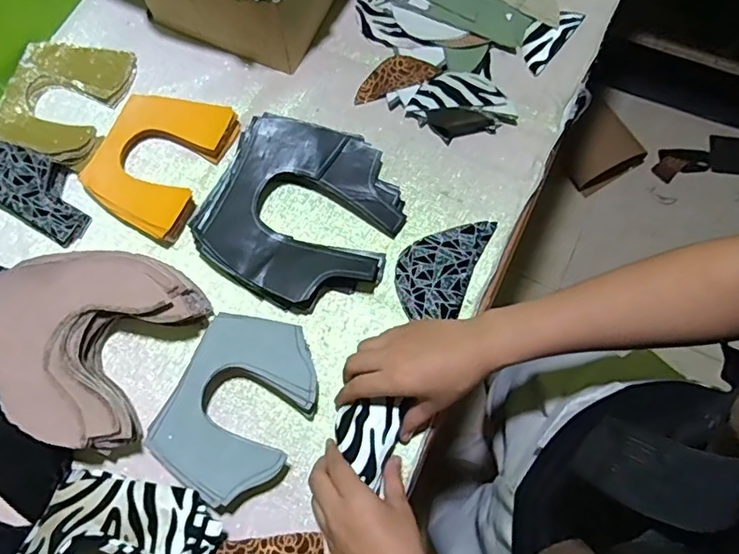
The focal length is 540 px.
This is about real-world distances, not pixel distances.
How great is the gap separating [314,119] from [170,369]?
0.311 m

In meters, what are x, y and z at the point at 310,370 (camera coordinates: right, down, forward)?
(-0.055, 0.084, 0.493)

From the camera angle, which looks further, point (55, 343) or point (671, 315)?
point (55, 343)

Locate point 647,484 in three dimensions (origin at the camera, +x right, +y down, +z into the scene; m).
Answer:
(0.124, 0.093, 0.262)

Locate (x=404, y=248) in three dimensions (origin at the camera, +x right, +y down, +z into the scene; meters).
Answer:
(0.034, -0.030, 0.559)

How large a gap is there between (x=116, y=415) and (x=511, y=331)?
0.337 m

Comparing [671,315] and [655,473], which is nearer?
[655,473]

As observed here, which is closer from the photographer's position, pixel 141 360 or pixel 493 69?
pixel 141 360

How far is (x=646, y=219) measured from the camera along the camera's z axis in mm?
1310

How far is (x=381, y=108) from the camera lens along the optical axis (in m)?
0.604

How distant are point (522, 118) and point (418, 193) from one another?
14.2 cm

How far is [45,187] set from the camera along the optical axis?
0.545m

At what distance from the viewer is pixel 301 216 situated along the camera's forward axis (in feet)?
1.871

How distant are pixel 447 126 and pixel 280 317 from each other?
0.271m

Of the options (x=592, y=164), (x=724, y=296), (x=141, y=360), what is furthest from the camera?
(x=592, y=164)

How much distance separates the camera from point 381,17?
0.634 m

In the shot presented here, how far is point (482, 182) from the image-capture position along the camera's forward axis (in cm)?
58.1

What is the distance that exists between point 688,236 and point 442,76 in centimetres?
95.4

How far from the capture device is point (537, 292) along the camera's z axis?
50.32 inches

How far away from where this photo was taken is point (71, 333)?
1.581ft

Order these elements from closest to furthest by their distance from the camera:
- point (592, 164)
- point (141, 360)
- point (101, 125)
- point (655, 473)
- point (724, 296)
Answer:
1. point (655, 473)
2. point (724, 296)
3. point (141, 360)
4. point (101, 125)
5. point (592, 164)

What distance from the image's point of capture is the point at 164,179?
580 millimetres

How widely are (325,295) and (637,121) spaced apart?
4.001 ft
